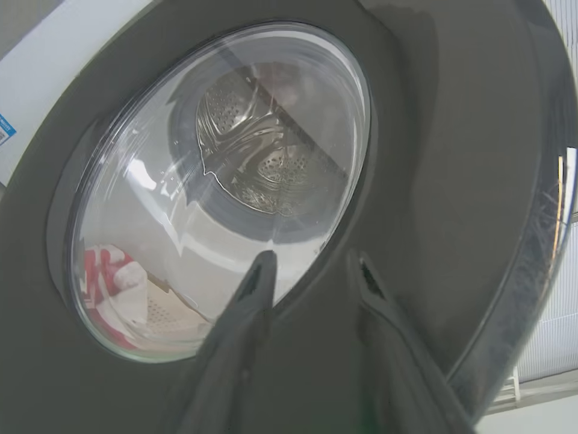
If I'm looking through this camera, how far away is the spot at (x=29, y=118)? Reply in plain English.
0.453 m.
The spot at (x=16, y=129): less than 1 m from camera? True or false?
true
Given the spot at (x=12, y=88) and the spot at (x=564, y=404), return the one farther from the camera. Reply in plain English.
the spot at (x=564, y=404)
